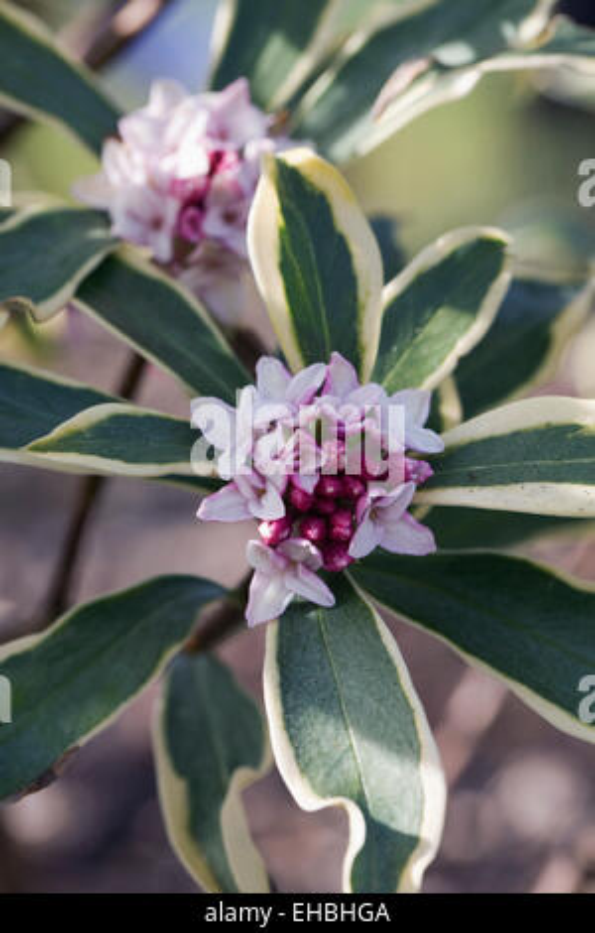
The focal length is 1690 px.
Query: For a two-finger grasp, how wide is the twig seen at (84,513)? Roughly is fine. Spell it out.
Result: four millimetres
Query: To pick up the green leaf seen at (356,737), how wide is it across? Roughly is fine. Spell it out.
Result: twenty-one millimetres
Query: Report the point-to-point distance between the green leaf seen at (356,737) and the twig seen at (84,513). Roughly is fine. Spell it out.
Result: one hundred twenty-one millimetres
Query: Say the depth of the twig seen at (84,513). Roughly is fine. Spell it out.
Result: three hundred forty-four millimetres
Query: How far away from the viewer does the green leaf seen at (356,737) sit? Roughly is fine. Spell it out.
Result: two hundred thirty-nine millimetres
